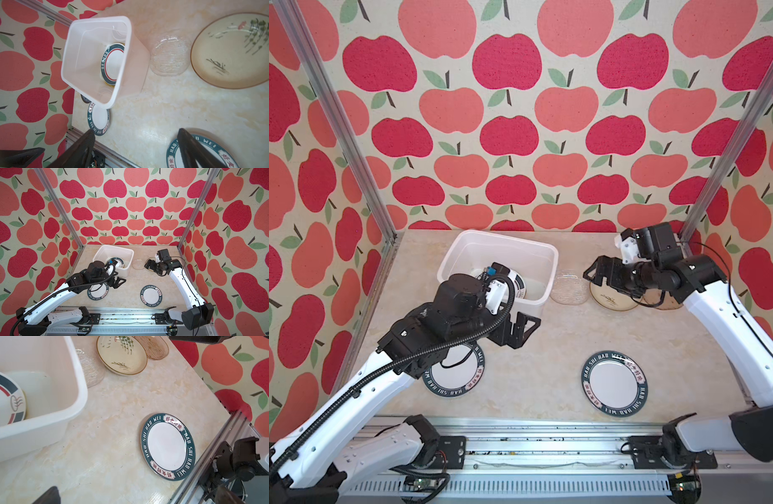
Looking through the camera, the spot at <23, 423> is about 19.4 centimeters away.
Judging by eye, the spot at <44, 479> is 33.9 centimeters from the camera.
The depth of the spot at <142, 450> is 44.4 centimeters.
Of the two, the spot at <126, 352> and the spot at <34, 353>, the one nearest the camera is the spot at <34, 353>.
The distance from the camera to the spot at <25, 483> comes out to 32.4 centimeters.
